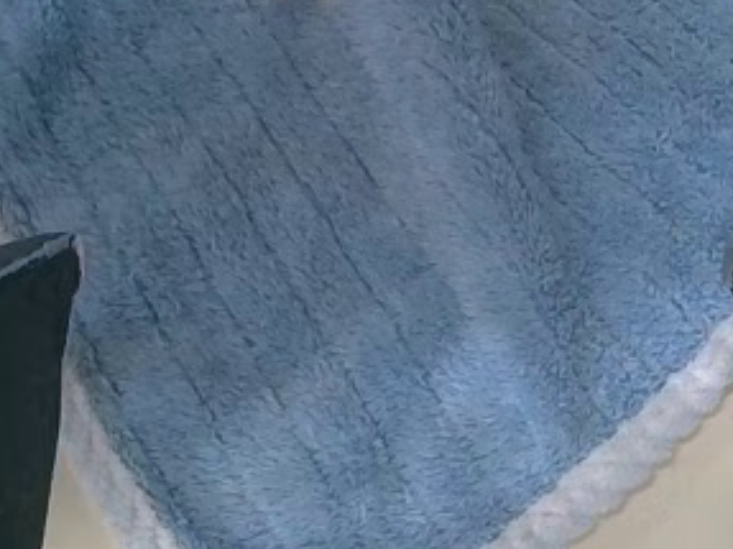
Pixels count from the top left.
The point at (x=369, y=374) sits seven inches from the camera.
Measured from the camera, the point at (x=177, y=77) is seven inches away.
The estimated depth of the point at (x=8, y=197) from the camera is seven inches.
Looking through the camera, the point at (x=657, y=302) is about seven inches away.
